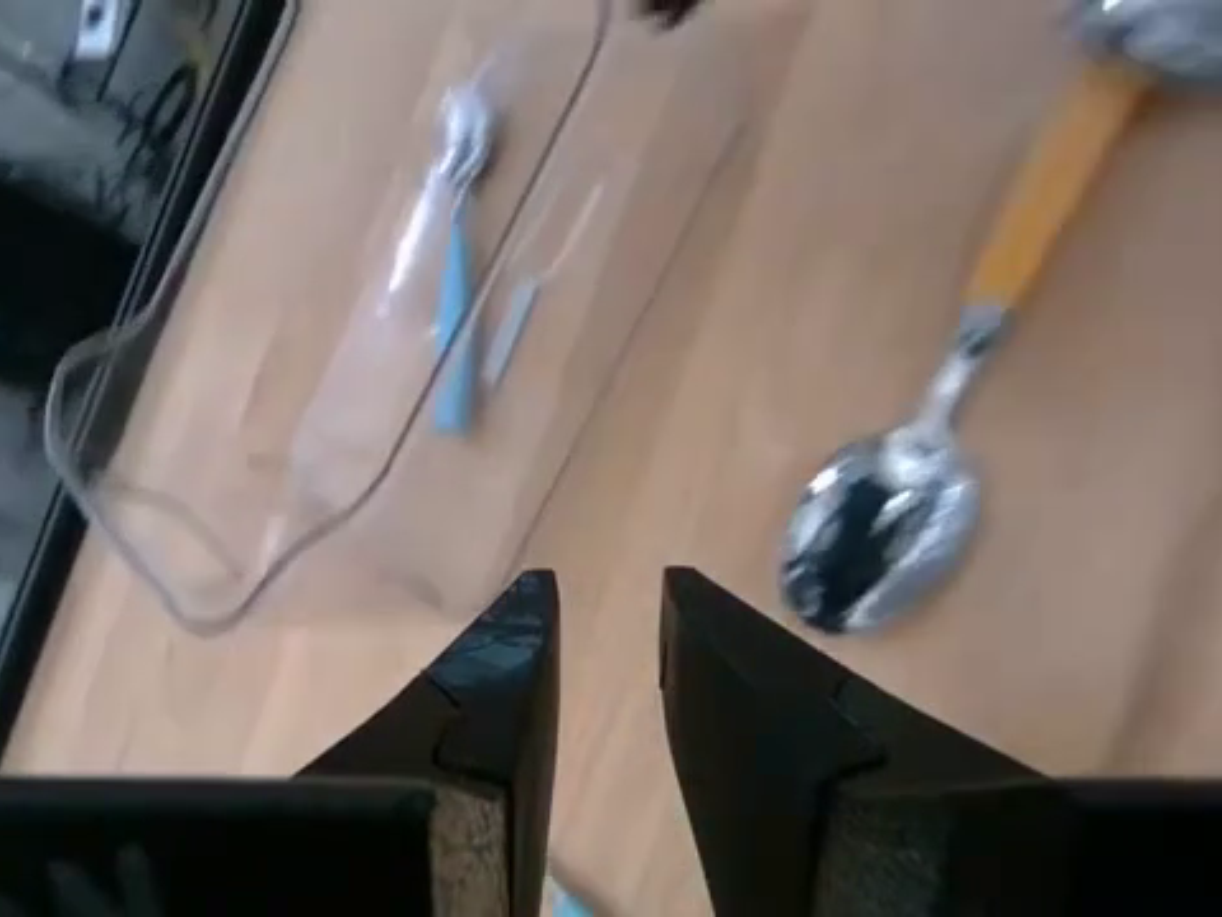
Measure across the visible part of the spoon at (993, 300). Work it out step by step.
Actual span ~ 16.8 cm
Edges: (828, 631), (1112, 64)
Apparent span = sqrt((1112 - 828)**2 + (631 - 64)**2) = 634 px
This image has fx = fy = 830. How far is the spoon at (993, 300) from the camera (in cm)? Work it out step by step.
Depth = focal length * actual span / apparent span = 830 * 16.8 / 634 = 22.0 cm
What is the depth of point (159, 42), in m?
2.584
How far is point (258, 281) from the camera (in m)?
0.442
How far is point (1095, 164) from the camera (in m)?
0.215
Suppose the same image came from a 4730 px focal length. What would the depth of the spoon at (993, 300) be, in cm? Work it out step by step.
Depth = focal length * actual span / apparent span = 4730 * 16.8 / 634 = 125.3 cm
